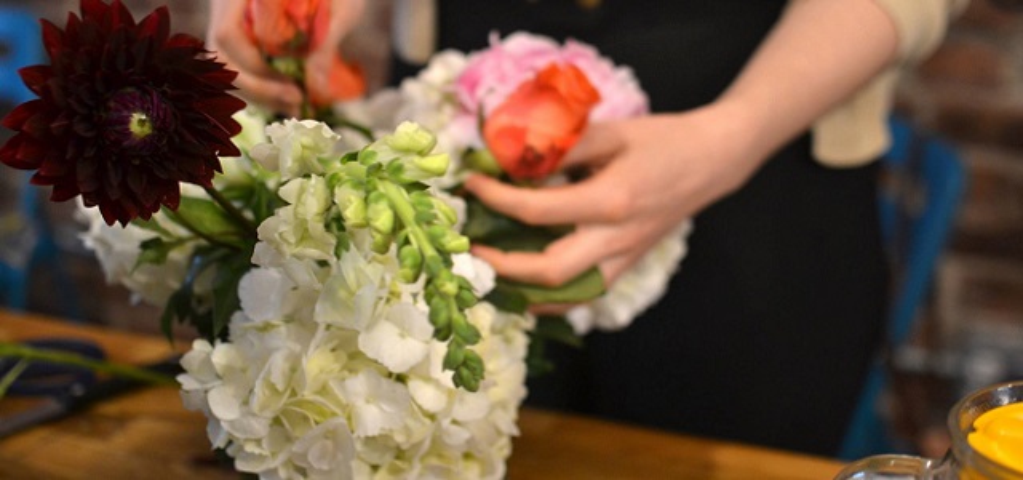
Pixel (716, 144) lies at roughly 125 centimetres from the camera.
distance from pixel (291, 384) to the green stem cluster at (438, 280) is roughly 15 centimetres
The picture puts the green stem cluster at a depth of 88 centimetres.
The distance between the lens and pixel (82, 61) is 86 centimetres.
